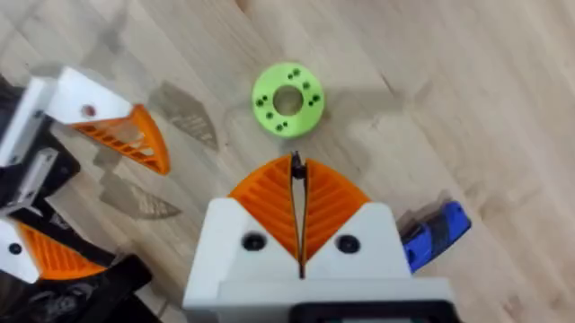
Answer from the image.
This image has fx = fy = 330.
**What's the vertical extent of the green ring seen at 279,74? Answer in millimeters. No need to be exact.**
It stands 21mm high.

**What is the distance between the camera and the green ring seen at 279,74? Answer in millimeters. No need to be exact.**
Close to 395mm.

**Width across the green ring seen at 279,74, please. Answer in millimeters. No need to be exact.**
It's about 90mm across.

